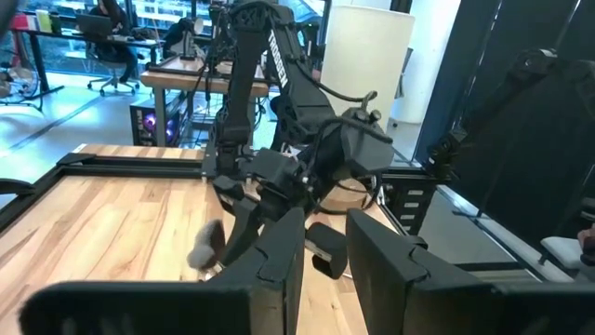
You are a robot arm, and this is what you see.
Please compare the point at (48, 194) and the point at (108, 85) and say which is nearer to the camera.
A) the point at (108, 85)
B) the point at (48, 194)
B) the point at (48, 194)
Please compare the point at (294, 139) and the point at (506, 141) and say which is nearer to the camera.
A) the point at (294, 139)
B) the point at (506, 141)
A) the point at (294, 139)
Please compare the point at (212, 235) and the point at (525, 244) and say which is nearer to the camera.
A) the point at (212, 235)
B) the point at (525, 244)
A) the point at (212, 235)
